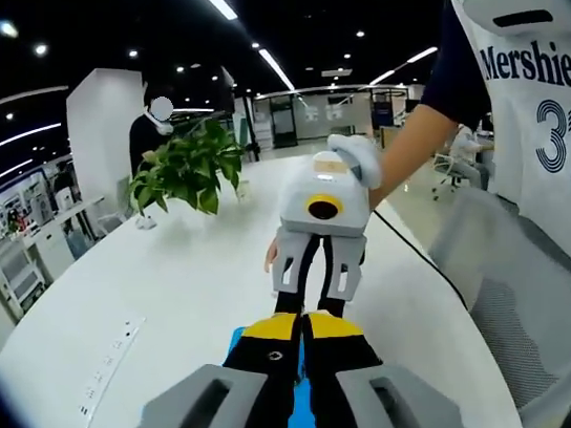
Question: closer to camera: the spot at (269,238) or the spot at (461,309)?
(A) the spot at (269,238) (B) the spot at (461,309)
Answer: B

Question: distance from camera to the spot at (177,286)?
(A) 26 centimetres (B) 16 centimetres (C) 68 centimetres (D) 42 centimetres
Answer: D

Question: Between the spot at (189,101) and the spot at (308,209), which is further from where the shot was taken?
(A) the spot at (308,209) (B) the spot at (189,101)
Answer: B

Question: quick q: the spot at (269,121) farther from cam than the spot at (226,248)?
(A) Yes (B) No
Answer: A

